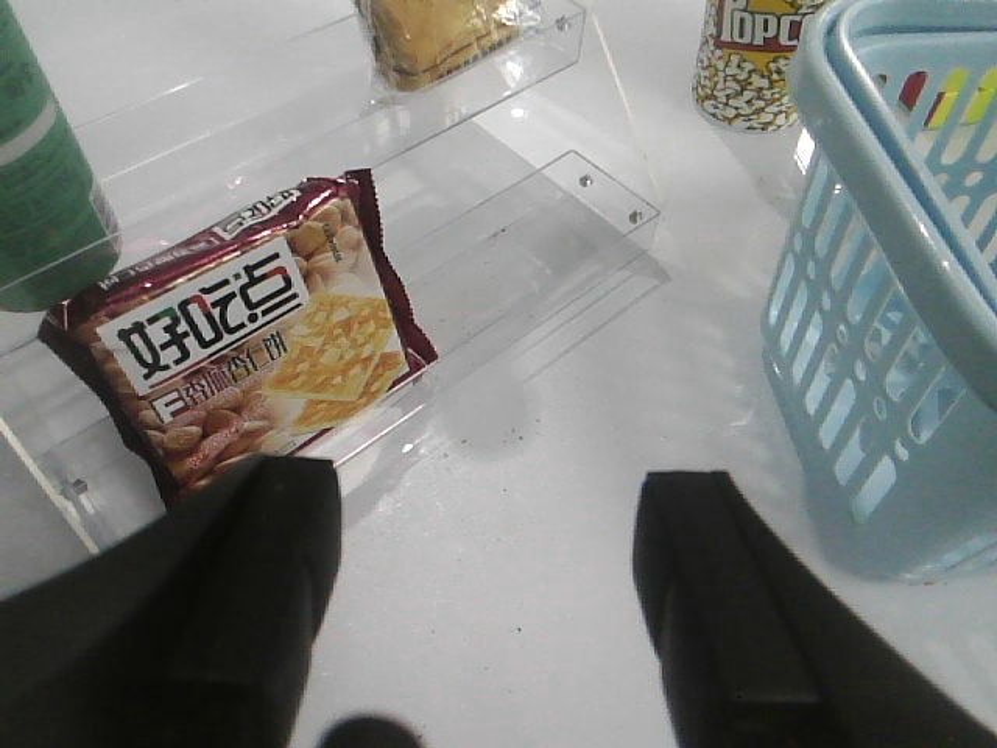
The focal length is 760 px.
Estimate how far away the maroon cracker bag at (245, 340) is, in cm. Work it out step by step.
Real span ≈ 13.4 cm
Opposite edges: (110, 409), (391, 268)
Span in pixels = √((391 − 110)² + (409 − 268)²) = 314 px
Distance from the camera = focal length × real span ÷ span in pixels = 760 × 13.4 ÷ 314 = 32.4 cm
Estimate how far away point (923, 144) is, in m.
0.38
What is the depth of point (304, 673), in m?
0.10
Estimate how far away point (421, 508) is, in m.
0.38
